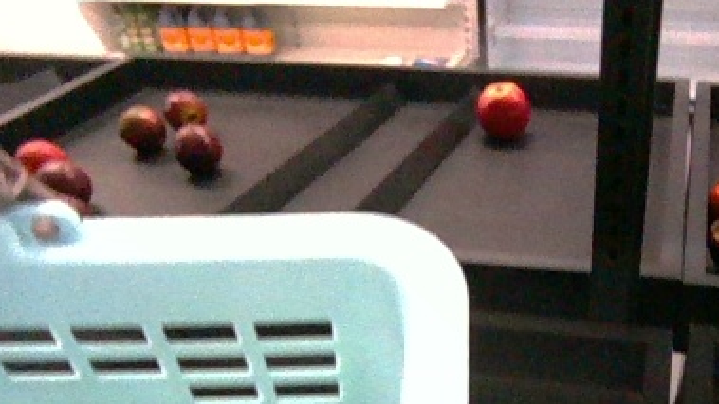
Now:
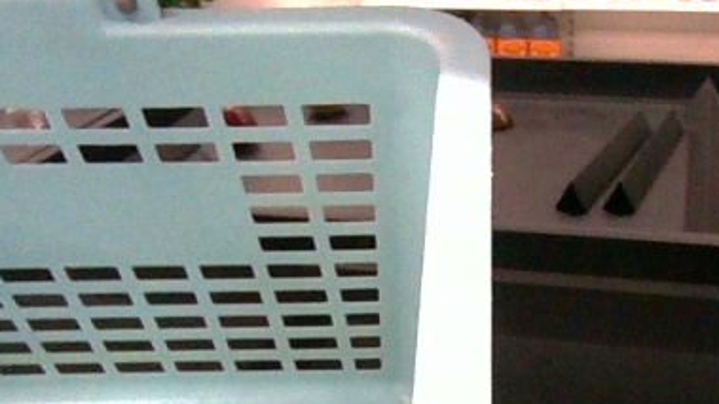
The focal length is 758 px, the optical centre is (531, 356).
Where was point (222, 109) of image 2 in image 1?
[165, 326]
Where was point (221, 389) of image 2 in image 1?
out of view
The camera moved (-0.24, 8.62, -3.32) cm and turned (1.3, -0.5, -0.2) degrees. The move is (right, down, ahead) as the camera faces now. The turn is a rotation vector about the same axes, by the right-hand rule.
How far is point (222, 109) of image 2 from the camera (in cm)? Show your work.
Same point in image 1: (165, 326)
Lens distortion: small
Corrected for the turn = (165, 326) rotated by (-1.3, 0.5, 0.2) degrees = (173, 342)
Parallax in y = 342 − 109 = 233 px
Pixels from centre = 342 − 356 = -14 px
Depth = (focal length × move down − pixels from centre × move ahead) / parallax = (758 × 8.62 − (-14) × (-3.32)) / 233 = (6533.96 − 46.48) / 233 = 6487.48 / 233 = 27.8 cm
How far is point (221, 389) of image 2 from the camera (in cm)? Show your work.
Same point in image 1: out of view, so can't triangulate
Depth ≈ 37.0 cm
